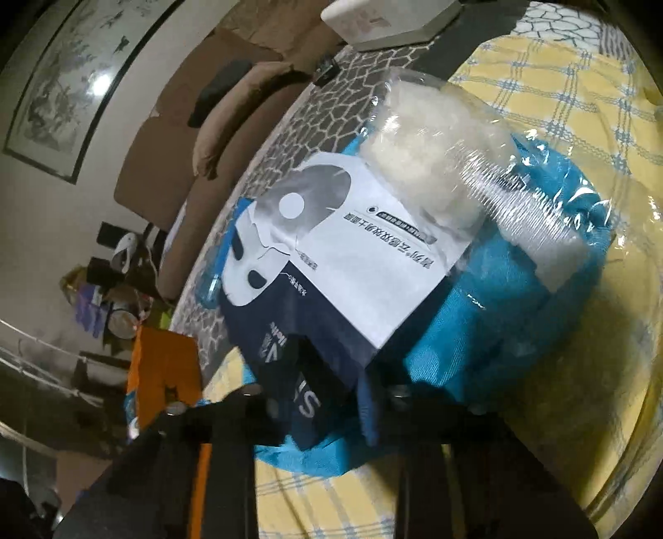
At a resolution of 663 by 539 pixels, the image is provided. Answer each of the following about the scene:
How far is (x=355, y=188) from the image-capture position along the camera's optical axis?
13.3cm

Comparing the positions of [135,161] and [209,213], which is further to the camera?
[135,161]

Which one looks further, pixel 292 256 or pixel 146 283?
pixel 146 283

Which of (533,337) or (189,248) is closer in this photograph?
(533,337)

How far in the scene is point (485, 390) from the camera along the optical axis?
0.081 m

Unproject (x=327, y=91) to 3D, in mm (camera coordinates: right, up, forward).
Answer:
(3, 279, 315)

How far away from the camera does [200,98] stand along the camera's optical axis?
68.9cm

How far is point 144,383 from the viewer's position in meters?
0.227

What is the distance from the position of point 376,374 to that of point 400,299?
3.0cm

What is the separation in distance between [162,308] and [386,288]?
4.385ft

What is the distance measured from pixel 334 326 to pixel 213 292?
0.268 m

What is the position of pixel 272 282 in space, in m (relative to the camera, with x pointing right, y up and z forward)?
(-0.031, -0.004, 0.144)

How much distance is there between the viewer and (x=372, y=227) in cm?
11.7

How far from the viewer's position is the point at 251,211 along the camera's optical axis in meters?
0.176

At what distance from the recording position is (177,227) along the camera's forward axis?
0.982 m

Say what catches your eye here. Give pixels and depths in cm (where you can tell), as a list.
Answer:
- face-mask packet (332, 265): 11.6 cm
- blue pouch (518, 332)

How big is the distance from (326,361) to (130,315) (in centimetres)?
171.2

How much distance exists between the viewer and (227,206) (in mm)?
453
